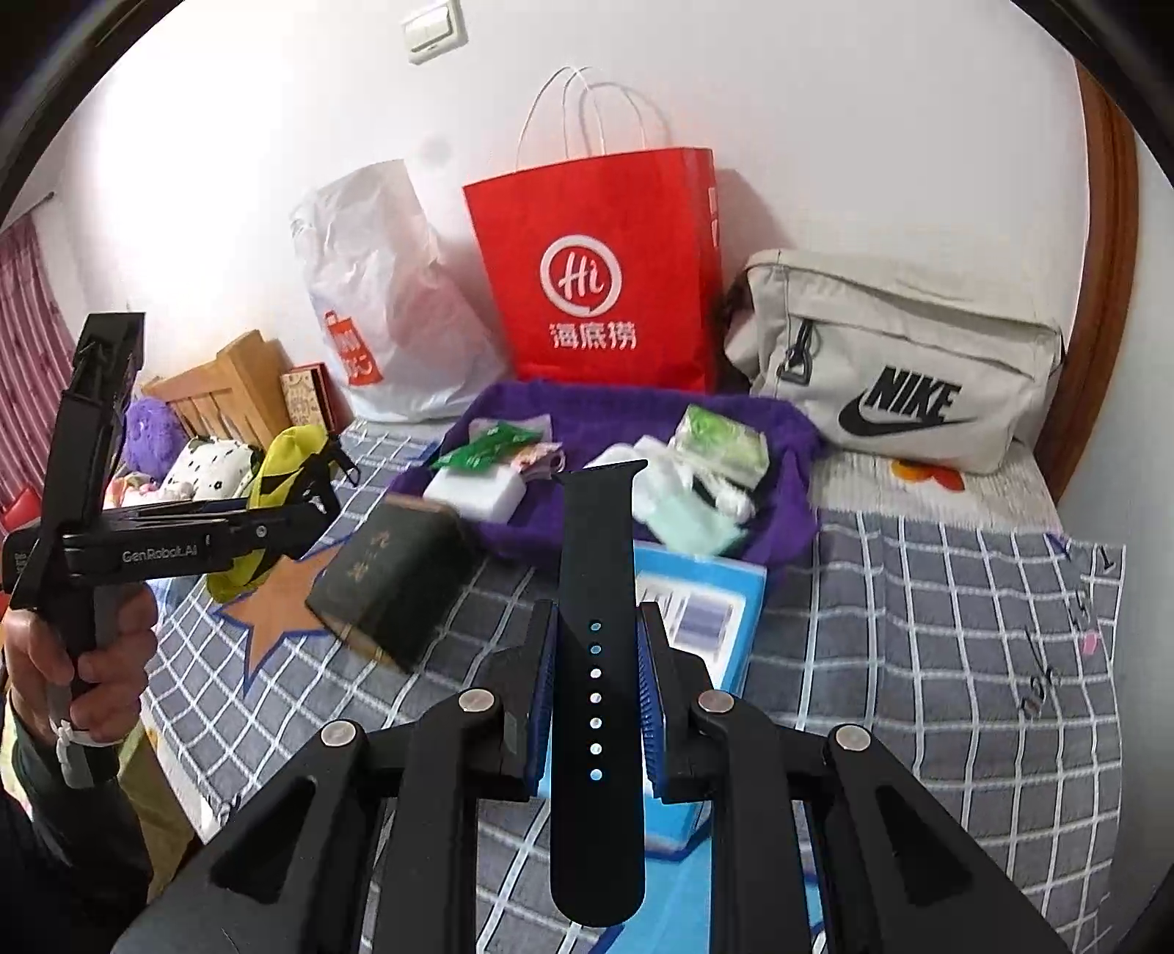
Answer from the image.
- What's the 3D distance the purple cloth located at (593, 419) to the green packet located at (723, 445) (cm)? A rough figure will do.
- 17 cm.
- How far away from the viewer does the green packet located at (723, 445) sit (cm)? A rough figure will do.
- 35 cm.
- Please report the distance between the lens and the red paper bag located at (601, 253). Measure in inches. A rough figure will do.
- 15 in.
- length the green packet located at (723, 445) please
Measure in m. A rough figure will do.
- 0.08 m.
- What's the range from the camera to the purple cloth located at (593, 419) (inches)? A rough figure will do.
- 19 in.
